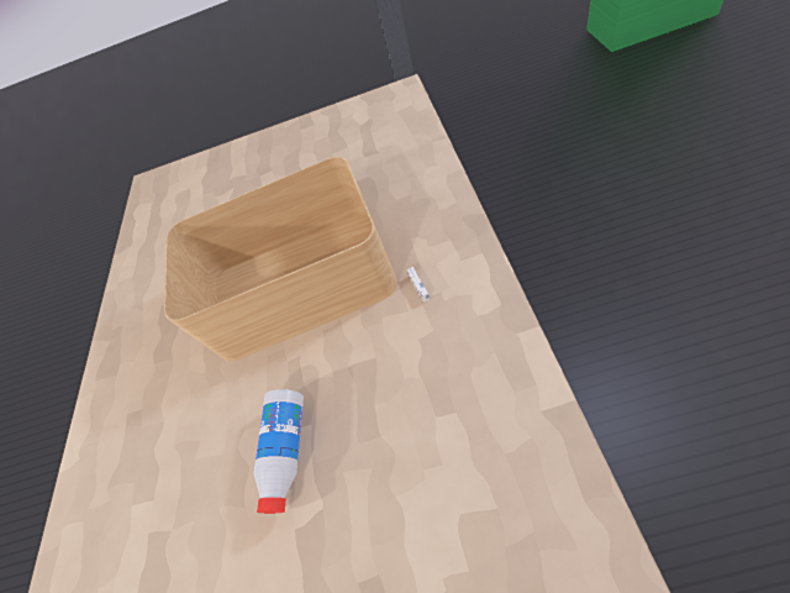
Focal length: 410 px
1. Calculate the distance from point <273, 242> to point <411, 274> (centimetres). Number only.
26
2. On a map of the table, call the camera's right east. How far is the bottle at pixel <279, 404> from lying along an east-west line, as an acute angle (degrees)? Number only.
88
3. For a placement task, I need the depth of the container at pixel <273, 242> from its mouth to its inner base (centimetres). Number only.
12
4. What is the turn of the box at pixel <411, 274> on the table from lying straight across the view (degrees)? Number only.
68
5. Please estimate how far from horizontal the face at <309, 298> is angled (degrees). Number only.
90
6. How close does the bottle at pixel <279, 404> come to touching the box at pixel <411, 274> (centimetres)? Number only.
20
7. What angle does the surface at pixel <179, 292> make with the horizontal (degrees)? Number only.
90
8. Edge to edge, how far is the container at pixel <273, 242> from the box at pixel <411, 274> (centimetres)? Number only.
2
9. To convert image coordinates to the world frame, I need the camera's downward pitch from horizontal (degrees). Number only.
55
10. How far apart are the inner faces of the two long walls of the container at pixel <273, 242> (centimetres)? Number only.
18
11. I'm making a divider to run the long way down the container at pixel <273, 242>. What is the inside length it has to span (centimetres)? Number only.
28
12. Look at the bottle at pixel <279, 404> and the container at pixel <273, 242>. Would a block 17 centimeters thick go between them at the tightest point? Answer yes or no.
no
